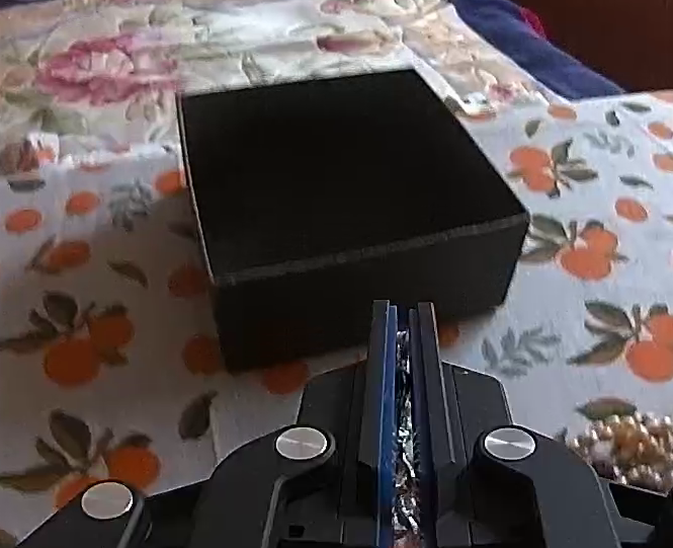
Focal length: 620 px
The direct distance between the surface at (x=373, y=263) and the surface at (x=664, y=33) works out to 151.1cm.
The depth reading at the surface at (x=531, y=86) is 98.9cm.
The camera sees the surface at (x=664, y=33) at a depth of 134.5cm.
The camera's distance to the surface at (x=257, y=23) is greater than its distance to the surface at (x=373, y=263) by 93.0cm.
